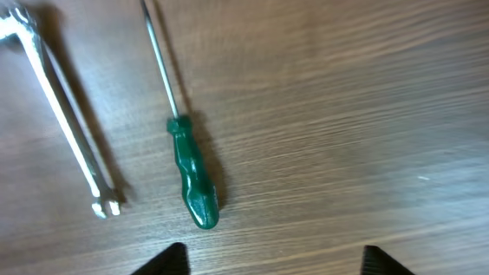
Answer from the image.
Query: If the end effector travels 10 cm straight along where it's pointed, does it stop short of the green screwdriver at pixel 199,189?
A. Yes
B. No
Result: B.
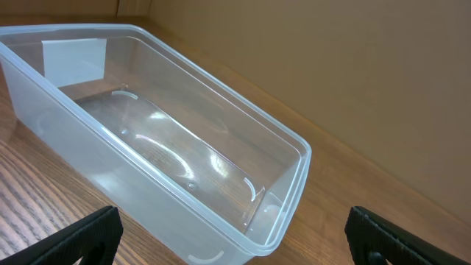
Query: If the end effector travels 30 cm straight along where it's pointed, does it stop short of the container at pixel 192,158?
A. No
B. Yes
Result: A.
